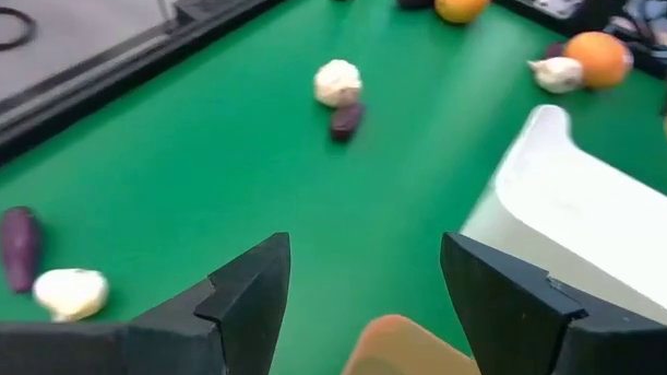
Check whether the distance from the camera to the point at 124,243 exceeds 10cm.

Yes

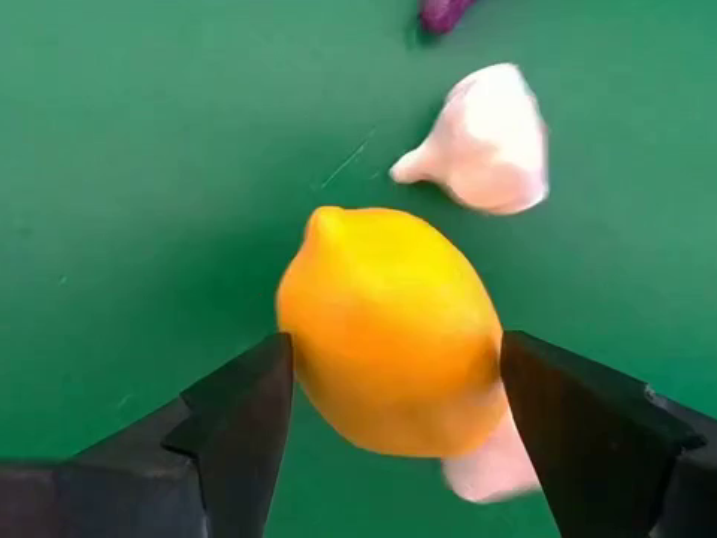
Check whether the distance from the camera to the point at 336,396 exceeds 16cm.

No

